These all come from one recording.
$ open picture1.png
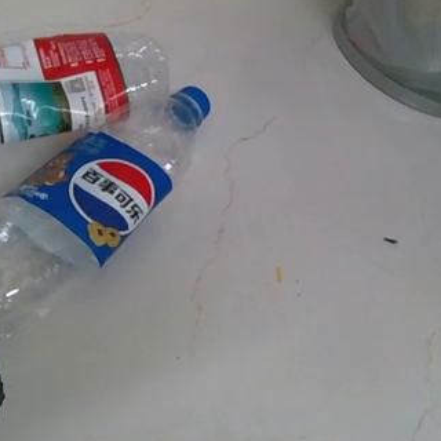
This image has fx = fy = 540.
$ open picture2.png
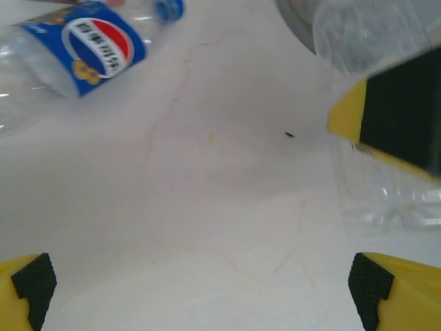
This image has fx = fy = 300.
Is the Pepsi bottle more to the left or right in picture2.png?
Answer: left
